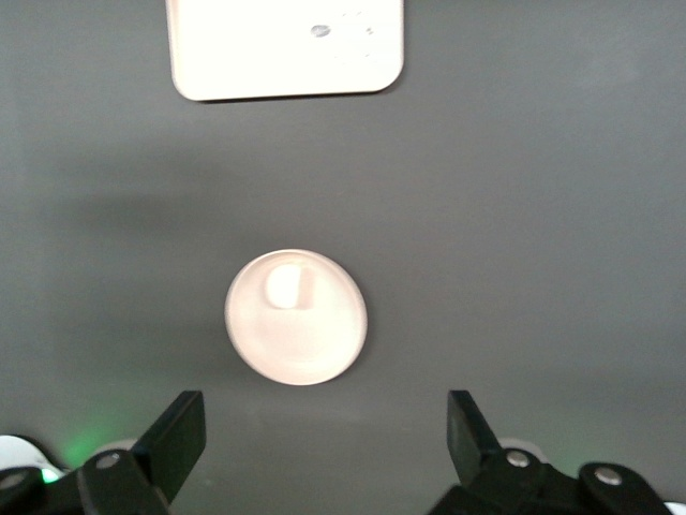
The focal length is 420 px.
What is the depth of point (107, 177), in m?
0.605
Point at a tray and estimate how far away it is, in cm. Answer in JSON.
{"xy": [285, 48], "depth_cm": 53.4}
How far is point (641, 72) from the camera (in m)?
0.484
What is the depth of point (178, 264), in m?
0.615
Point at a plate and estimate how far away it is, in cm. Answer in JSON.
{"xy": [311, 343], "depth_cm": 59.4}
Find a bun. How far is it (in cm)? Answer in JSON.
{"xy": [285, 285], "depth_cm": 54.9}
